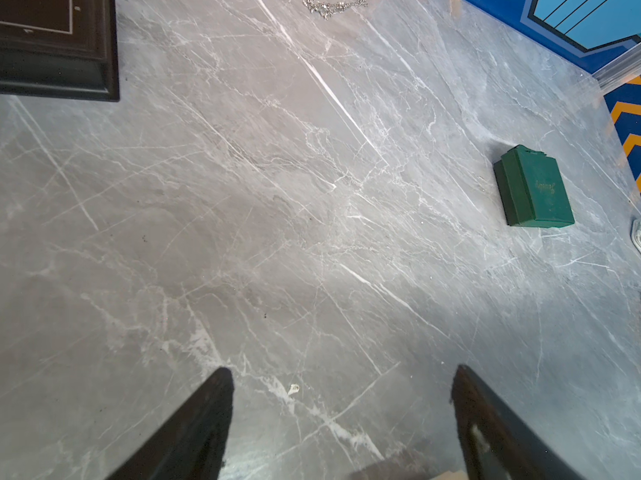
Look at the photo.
Prompt: Where is the box @ (526,171) left-right relative to the gripper fingers, and how far?
Response: right 0.217m

